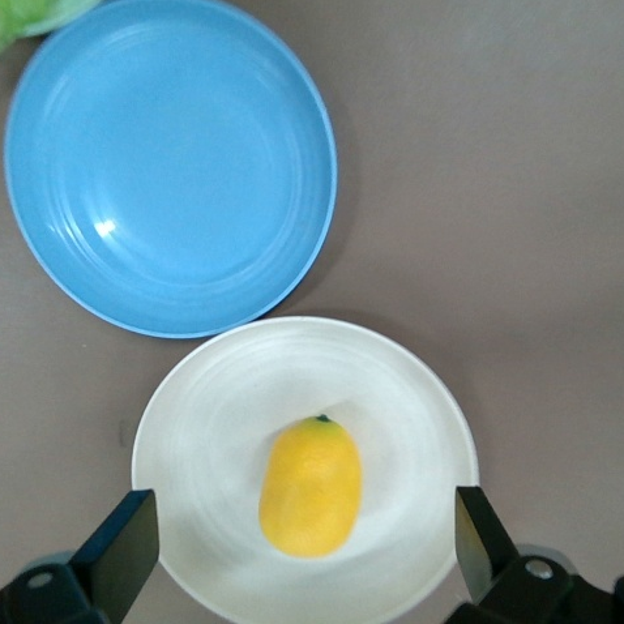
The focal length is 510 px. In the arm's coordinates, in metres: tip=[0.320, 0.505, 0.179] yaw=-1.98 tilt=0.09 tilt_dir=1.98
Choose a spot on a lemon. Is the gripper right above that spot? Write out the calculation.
Lemon: at (308, 505)
Where the gripper would land: (336, 359)
Error right in the image: about -0.013 m
Error up in the image: about -0.071 m
Image right, in the arm's axes = (cos(yaw), sin(yaw)) = (cos(-1.98), sin(-1.98)) = (-0.398, -0.917)
Image up, in the arm's axes = (-sin(yaw), cos(yaw)) = (0.917, -0.398)
Move = error right * image right + error up * image up = -0.013 * (-0.398, -0.917) + (-0.071) * (0.917, -0.398) = (-0.060, 0.040) m
Goal = tip + move = (0.320, 0.505) + (-0.060, 0.040) = (0.260, 0.545) m
Length of the move = sqrt((-0.060)^2 + 0.040^2) = 0.072 m
Lined up (within 0.02 m)? 0.072 >= 0.02, so no
